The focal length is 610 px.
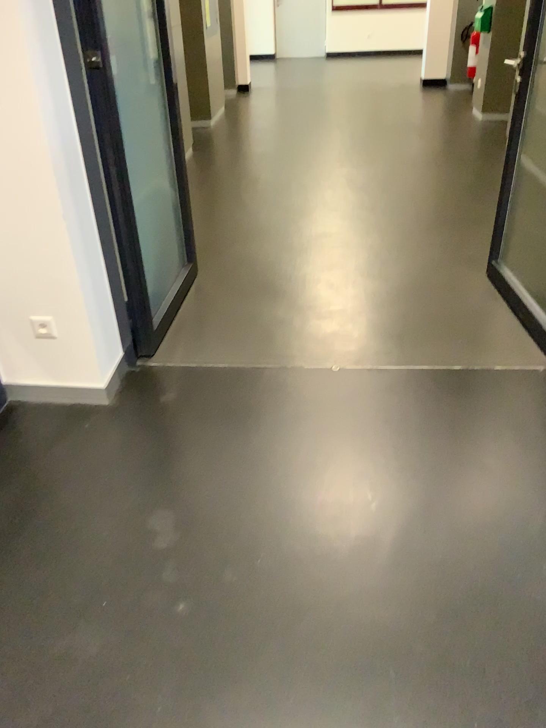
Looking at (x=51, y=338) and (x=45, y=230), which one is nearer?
(x=45, y=230)

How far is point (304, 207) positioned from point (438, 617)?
3256 millimetres

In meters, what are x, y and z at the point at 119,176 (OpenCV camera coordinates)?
(-0.59, -0.71, 2.32)

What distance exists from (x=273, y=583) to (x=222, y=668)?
273 millimetres

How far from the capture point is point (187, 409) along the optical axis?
2371 millimetres

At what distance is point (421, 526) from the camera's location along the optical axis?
182 centimetres

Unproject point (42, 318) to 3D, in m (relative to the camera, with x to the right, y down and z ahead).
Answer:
(-0.87, -0.16, 2.28)

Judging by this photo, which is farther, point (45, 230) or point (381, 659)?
point (45, 230)

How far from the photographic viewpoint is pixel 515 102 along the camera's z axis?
2871 millimetres

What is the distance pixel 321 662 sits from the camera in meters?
1.47

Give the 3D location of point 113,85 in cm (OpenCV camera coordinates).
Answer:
(-58, -101, 221)

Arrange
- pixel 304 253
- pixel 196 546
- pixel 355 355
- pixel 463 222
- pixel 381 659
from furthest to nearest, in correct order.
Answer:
pixel 463 222, pixel 304 253, pixel 355 355, pixel 196 546, pixel 381 659

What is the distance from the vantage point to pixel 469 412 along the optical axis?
2.27 meters

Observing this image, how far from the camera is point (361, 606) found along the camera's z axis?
5.24ft

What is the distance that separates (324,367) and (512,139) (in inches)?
57.3

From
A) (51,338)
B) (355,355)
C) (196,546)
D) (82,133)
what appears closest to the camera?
(196,546)

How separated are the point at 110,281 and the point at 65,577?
117 cm

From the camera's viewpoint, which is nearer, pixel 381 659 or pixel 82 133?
pixel 381 659

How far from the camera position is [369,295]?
3.10 meters

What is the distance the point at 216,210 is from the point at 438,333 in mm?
2156

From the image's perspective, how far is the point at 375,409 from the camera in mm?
2316

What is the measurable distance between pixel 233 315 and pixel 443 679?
1936mm

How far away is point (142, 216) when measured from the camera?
115 inches
